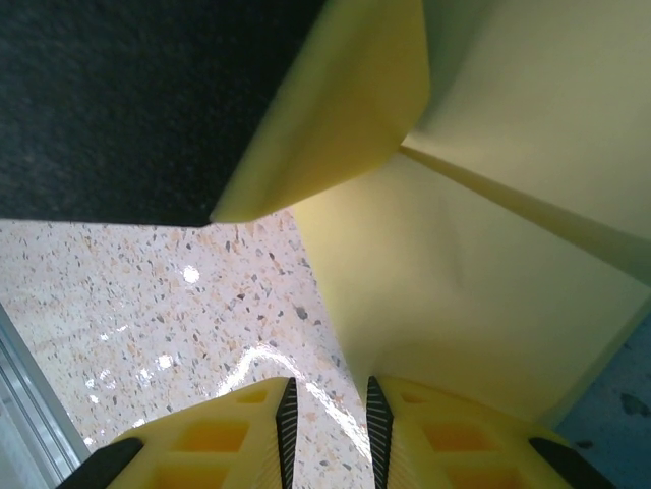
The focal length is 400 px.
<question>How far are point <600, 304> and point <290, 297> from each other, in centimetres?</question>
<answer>6.9 cm</answer>
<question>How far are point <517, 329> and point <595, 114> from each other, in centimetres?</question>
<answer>3.9 cm</answer>
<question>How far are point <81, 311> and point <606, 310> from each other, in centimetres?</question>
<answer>20.7 cm</answer>
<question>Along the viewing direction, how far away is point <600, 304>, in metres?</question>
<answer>0.066 m</answer>
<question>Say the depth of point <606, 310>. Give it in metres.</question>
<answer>0.065 m</answer>
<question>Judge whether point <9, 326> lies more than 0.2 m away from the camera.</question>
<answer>yep</answer>
